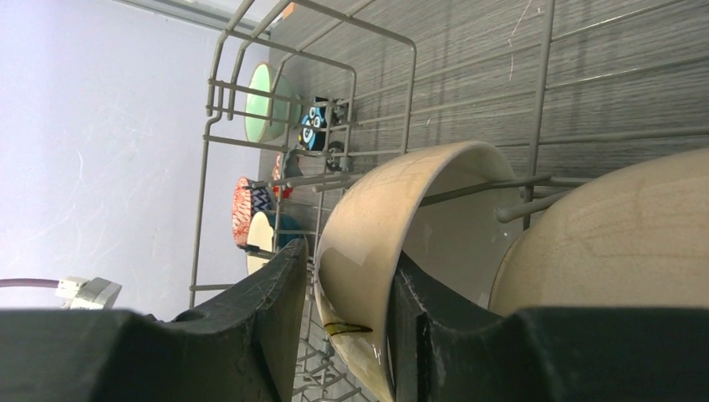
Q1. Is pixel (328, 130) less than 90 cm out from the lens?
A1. yes

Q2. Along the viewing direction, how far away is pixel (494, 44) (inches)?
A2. ~10.0 in

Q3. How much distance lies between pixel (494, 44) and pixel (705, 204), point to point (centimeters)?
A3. ~21.3 cm

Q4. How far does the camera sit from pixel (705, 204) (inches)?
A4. ~3.0 in

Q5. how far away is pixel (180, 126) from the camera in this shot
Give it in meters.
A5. ~0.708 m

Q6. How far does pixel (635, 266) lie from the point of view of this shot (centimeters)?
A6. ~8.4 cm

